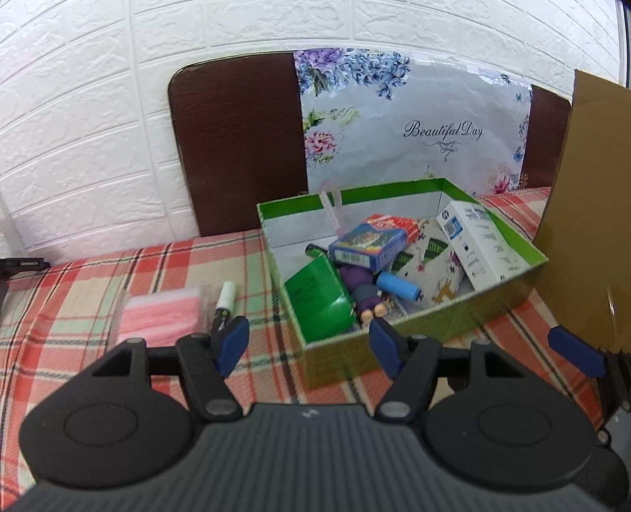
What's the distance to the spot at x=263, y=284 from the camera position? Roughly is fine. around 33 cm
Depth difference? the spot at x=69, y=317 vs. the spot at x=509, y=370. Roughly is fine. around 21 cm
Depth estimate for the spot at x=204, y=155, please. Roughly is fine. around 36 cm
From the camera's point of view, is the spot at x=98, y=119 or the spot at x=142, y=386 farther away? the spot at x=98, y=119
